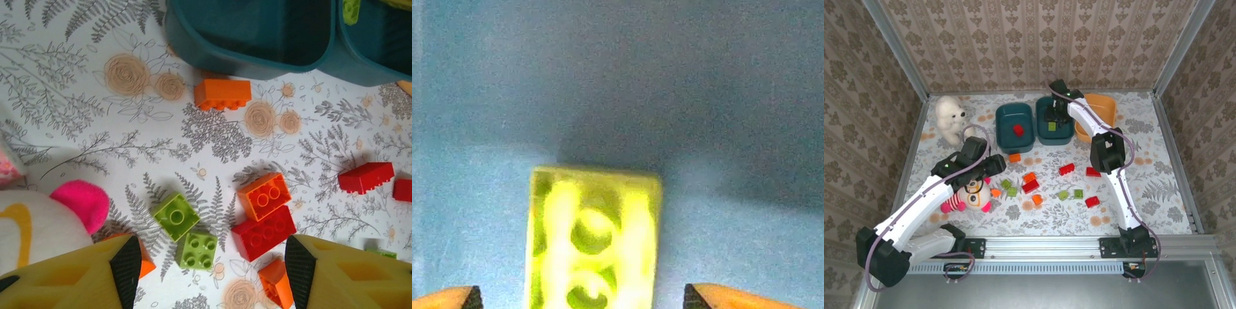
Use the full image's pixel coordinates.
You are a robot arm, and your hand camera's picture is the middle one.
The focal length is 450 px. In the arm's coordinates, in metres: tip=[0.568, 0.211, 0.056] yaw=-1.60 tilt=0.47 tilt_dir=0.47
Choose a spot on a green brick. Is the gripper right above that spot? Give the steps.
Green brick: at (593, 302)
Where the gripper would land: (599, 277)
Error right in the image ≈ -0.003 m
Error up in the image ≈ -0.007 m
Image right, in the arm's axes = (cos(yaw), sin(yaw)) = (cos(-1.60), sin(-1.60)) = (-0.029, -1.000)
Image up, in the arm's axes = (-sin(yaw), cos(yaw)) = (1.000, -0.029)
Move = error right × image right + error up × image up = -0.003 × (-0.029, -1.000) + (-0.007) × (1.000, -0.029) = (-0.007, 0.003) m
Goal = tip + move = (0.568, 0.211) + (-0.007, 0.003) = (0.561, 0.214) m
Distance to move = √((-0.007)² + 0.003²) = 0.008 m
Lined up (within 0.02 m)? 0.008 < 0.02, so yes
